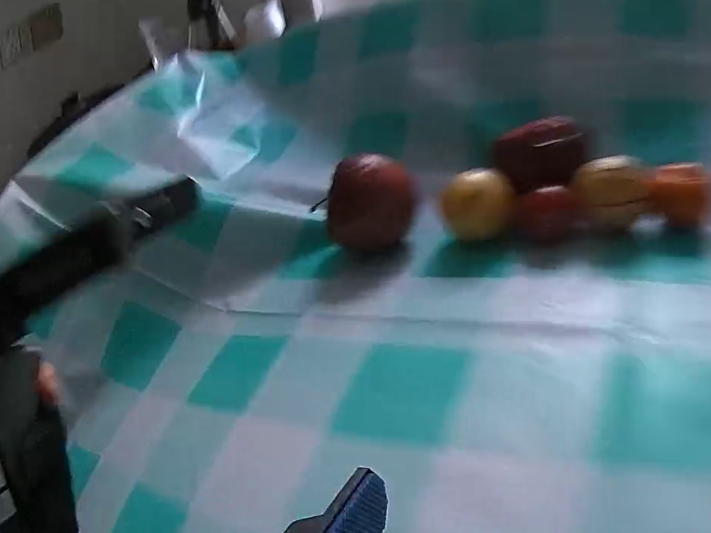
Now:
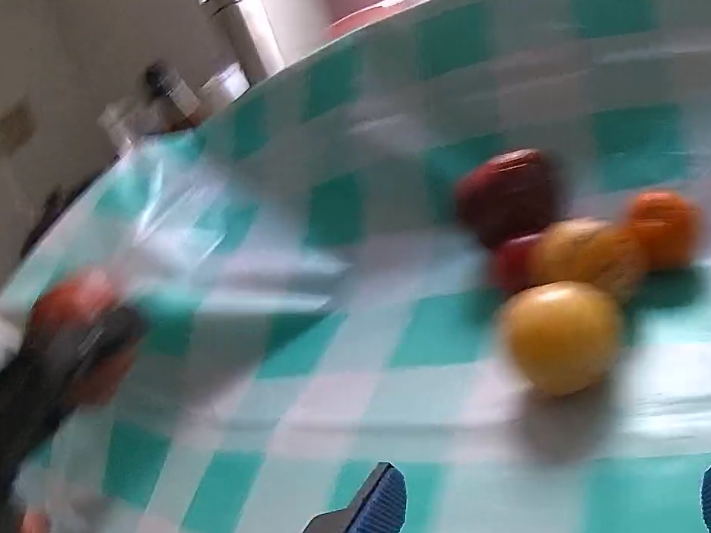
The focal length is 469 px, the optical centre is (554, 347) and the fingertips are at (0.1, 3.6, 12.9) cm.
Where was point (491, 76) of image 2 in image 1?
[538, 51]
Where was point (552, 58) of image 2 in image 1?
[594, 45]
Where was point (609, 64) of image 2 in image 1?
[643, 59]
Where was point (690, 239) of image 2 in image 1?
[698, 211]
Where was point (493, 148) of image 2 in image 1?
[531, 112]
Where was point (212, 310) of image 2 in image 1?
[243, 213]
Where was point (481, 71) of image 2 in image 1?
[529, 45]
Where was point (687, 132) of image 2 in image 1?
[702, 127]
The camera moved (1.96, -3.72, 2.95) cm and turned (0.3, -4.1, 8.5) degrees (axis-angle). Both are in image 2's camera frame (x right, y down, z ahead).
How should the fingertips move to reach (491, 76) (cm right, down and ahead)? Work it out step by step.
In image 1: (538, 51)
Lens distortion: large, but it has little effect on this depth
Corrected for the turn = (538, 51) rotated by (-0.3, 4.1, -8.5) degrees = (528, 58)
Disparity in x = 528 - 491 = 37 px
Pixels from centre = 528 - 554 = -26 px
Depth = (focal length * move right - pixels from centre * move ahead) / disparity = (469 * 1.96 - (-26) * 2.95) / 37 = (919.24 - (-76.7)) / 37 = 995.94 / 37 = 26.9 cm
Right of the camera ≈ -4.2 cm
Down from the camera ≈ -17.8 cm
Offset = (right, down, depth) - fingertips = (-4.2, -17.8, 26.9) - (0.1, 3.6, 12.9) = (-4.3, -21.4, 14.0) cm
Would closing now pinch that exact spot? no
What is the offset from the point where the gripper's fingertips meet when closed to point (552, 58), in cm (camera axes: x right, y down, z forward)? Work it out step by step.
In image 1: (594, 45)
Lens distortion: large, but it has little effect on this depth
Corrected for the turn = (594, 45) rotated by (-0.3, 4.1, -8.5) degrees = (583, 42)
Disparity in x = 583 - 552 = 31 px
Pixels from centre = 583 - 554 = 29 px
Depth = (focal length * move right - pixels from centre * move ahead) / disparity = (469 * 1.96 - 29 * 2.95) / 31 = (919.24 - 85.55) / 31 = 833.69 / 31 = 26.9 cm
Right of the camera ≈ -0.2 cm
Down from the camera ≈ -19.2 cm
Offset = (right, down, depth) - fingertips = (-0.2, -19.2, 26.9) - (0.1, 3.6, 12.9) = (-0.3, -22.8, 14.0) cm
Would closing now pinch that exact spot? no
